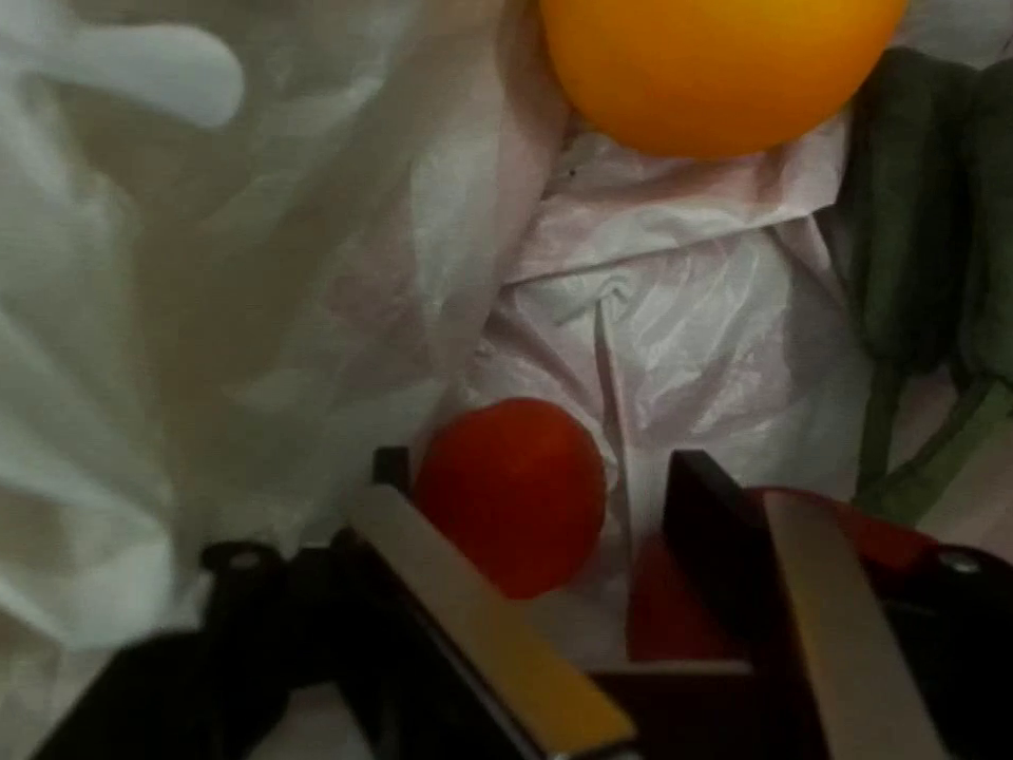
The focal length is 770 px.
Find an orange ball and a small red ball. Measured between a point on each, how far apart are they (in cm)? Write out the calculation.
Orange ball: at (719, 73), depth ≈ 15.1 cm
Small red ball: at (511, 497), depth ≈ 17.1 cm
Gap across the image ≈ 9.4 cm
Depth gap = 17.1 − 15.1 = 2.0 cm
Total distance = √(gap across the image² + depth gap²) = √(9.4² + 2.0²) = 9.6 cm
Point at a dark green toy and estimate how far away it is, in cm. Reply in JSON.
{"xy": [916, 212], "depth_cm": 17.9}
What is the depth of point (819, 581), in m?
0.106
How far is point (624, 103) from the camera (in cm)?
16.3
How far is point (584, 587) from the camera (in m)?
0.200
